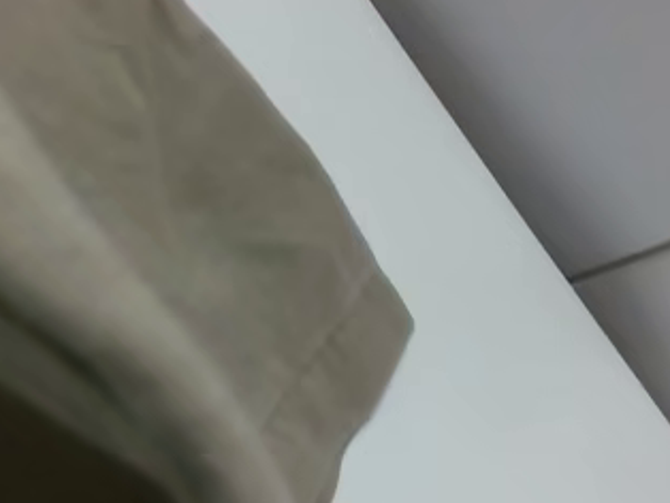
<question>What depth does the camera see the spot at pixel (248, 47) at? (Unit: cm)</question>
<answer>34.9</answer>
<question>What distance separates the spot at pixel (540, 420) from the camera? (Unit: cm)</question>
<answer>38.0</answer>
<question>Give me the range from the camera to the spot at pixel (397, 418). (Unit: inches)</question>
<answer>13.7</answer>
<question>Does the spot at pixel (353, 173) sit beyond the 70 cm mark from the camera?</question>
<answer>No.</answer>
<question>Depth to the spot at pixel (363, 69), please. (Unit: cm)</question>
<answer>37.4</answer>
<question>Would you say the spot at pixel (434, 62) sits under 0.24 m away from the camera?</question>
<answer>No.</answer>
